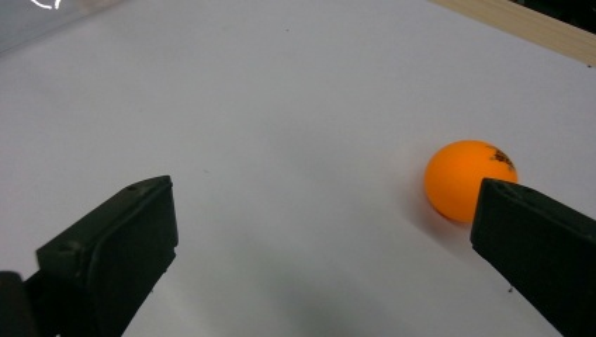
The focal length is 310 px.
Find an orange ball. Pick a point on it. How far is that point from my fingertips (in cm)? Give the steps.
Where the fingertips would meet: pixel (321, 185), depth ≈ 11.2 cm
Orange ball: pixel (468, 162), depth ≈ 13.5 cm
Forward = object depth - fingertip depth = 13.5 - 11.2 = 2.3 cm
Right of the fingertips ≈ 6.7 cm
Down from the fingertips ≈ -0.9 cm
Total distance = √(forward² + right² + down²) = √(2.3² + 6.7² + (-0.9)²) = 7.1 cm
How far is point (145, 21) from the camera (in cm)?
24.4
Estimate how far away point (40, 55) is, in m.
0.221
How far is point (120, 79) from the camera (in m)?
0.210
